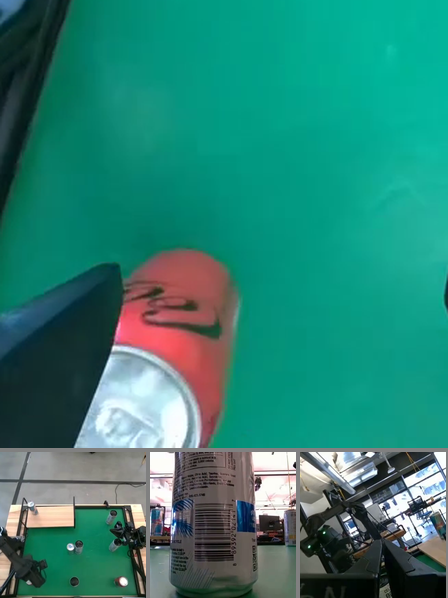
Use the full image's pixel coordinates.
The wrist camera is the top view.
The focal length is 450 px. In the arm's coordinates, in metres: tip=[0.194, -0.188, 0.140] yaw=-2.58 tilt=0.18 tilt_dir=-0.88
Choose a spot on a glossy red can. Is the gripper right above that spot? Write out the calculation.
Glossy red can: at (167, 353)
Spot straight below the gripper: (269, 195)
Error right in the image ≈ -0.037 m
Error up in the image ≈ -0.035 m
Image right, in the arm's axes = (cos(yaw), sin(yaw)) = (cos(-2.58), sin(-2.58)) = (-0.846, -0.533)
Image up, in the arm's axes = (-sin(yaw), cos(yaw)) = (0.533, -0.846)
Move = error right · image right + error up · image up = -0.037 · (-0.846, -0.533) + (-0.035) · (0.533, -0.846) = (0.013, 0.049) m
Target = tip + move = (0.194, -0.188) + (0.013, 0.049) = (0.207, -0.139) m
Length of the move = √(0.013² + 0.049²) = 0.051 m
Lined up (within 0.02 m)? 0.051 ≥ 0.02, so no
